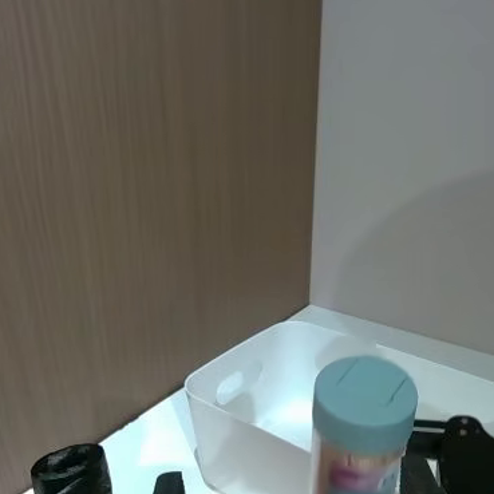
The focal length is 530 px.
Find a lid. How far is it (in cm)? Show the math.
Pixel: (366, 396)
Edges: (313, 405), (417, 405)
Size in pixels = 417 − 313 = 104 px
Real size ≈ 4.8 cm
Distance from the camera = focal length × real size / size in pixels = 530 × 4.8 / 104 = 24.5 cm
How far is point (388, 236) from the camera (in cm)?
81.8
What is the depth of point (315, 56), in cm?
77.2
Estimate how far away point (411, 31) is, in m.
0.697
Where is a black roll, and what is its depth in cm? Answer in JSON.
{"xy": [71, 482], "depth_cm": 32.7}
